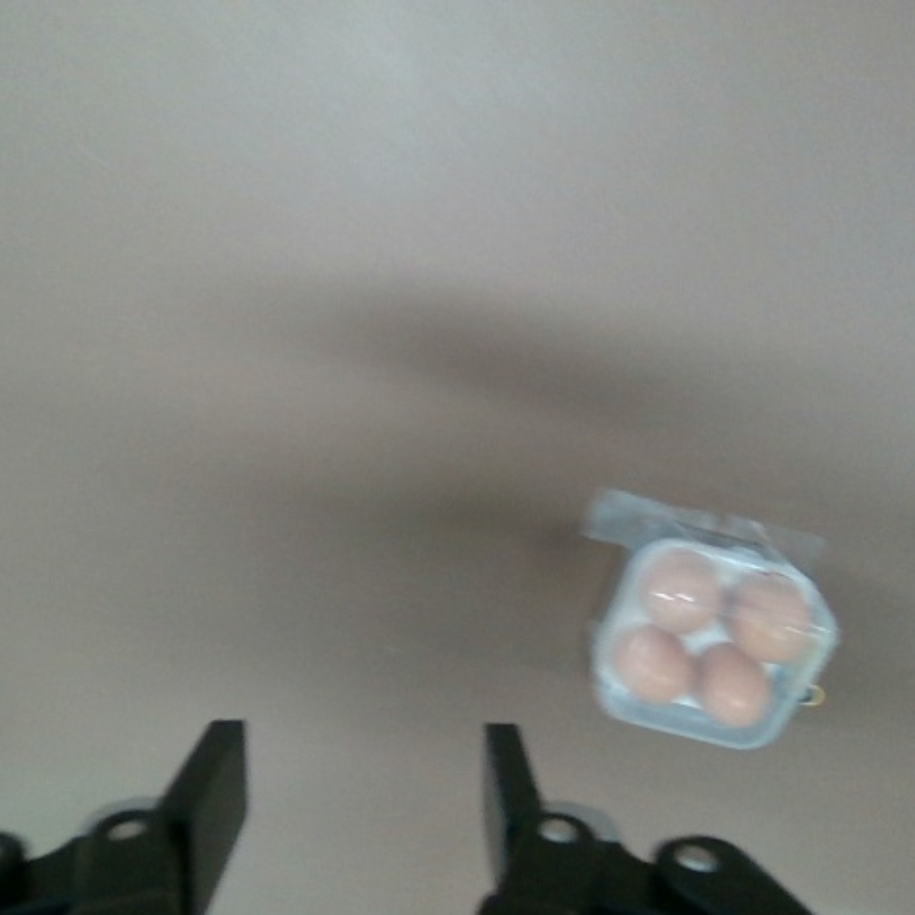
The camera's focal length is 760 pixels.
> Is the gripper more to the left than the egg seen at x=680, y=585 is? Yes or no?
Yes
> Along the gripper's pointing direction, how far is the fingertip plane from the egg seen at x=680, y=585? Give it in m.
0.235 meters
